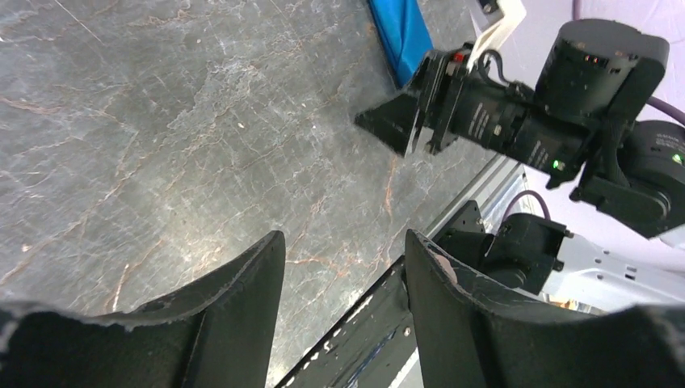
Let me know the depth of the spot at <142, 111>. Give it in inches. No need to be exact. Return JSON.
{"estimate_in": 10}
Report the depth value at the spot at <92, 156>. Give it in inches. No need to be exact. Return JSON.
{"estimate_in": 9}
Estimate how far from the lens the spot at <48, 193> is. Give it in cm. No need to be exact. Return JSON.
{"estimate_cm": 22}
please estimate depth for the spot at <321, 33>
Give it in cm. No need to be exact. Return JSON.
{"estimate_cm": 37}
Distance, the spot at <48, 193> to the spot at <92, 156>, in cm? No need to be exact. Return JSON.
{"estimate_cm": 3}
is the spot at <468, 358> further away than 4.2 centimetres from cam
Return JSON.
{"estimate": true}
